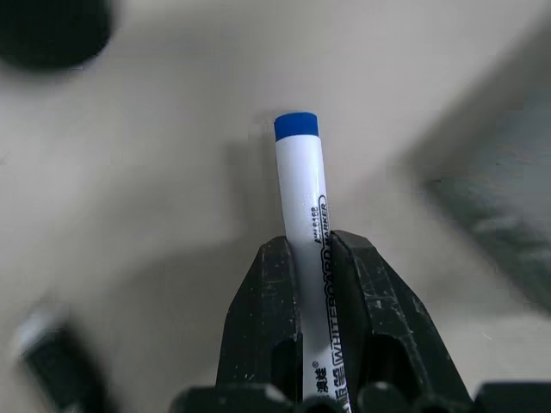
Which one's further back, the surface at (368, 338) or the surface at (208, 178)? Answer: the surface at (208, 178)
What's the range from the camera to the surface at (349, 370)? Roughly is fine. Answer: 8 cm
From the camera, how far is the surface at (256, 267)? Roughly is fine. Answer: 8 cm
From the camera, how far is the surface at (307, 306)? Roughly is fine. Answer: 9 cm
Camera-to-surface at (442, 204) range? Roughly is fine. Answer: 11 cm
please estimate depth for the surface at (212, 215)
Roughly is fine. Answer: 11 cm
Could you tell me how far apart the surface at (307, 306) and the surface at (208, 178) really are? Roughly is fine. Answer: 5 cm
